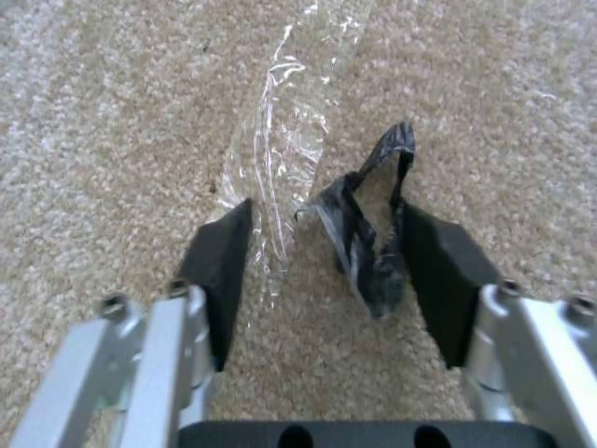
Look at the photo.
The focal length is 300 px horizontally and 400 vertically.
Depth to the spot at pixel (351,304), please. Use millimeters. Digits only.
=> 124
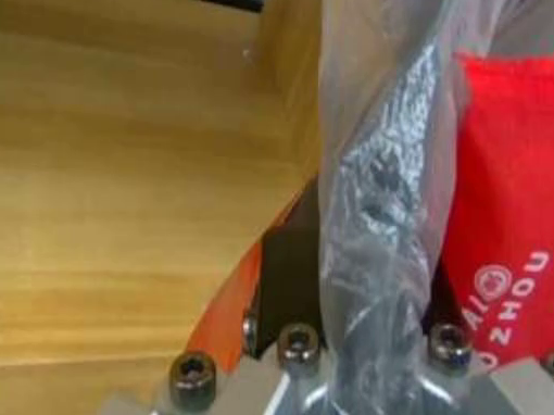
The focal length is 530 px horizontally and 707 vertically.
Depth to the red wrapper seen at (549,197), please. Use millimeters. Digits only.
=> 128
